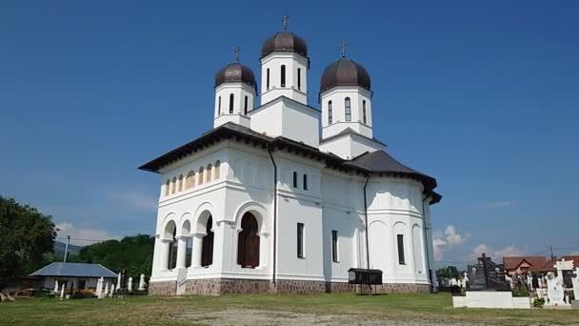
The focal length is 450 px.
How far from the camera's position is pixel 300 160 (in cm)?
2364

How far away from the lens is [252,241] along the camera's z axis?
2197 cm

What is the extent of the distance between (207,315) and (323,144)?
23031 mm

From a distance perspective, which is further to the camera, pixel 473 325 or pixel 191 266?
pixel 191 266

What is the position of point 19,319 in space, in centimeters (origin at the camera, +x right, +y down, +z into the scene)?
(-590, 343, 975)

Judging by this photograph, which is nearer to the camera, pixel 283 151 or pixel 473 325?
pixel 473 325

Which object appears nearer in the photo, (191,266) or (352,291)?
(191,266)

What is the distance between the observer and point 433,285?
29.3m

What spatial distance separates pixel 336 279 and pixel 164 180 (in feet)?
36.7

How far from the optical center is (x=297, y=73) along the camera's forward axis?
89.4ft

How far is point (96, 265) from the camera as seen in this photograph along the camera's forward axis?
5056 centimetres

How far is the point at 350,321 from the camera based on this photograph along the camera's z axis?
9.17 m

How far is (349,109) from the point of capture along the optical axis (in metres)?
32.6

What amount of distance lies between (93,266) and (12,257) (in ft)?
47.8

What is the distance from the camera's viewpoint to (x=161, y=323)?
8.59 meters

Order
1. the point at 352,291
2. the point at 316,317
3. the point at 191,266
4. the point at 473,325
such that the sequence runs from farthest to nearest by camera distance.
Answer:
the point at 352,291 > the point at 191,266 > the point at 316,317 > the point at 473,325

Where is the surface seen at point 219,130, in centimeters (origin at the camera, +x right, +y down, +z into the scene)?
(-316, -148, 2012)

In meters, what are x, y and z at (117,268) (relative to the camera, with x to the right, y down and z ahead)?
(-28.19, 17.26, 73.12)

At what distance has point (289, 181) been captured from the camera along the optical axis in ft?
75.4

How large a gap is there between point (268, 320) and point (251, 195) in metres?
12.4

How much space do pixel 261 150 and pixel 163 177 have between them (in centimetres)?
693

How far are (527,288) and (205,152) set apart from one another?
18563 mm

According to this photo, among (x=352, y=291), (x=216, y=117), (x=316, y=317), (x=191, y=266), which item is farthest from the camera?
(x=216, y=117)
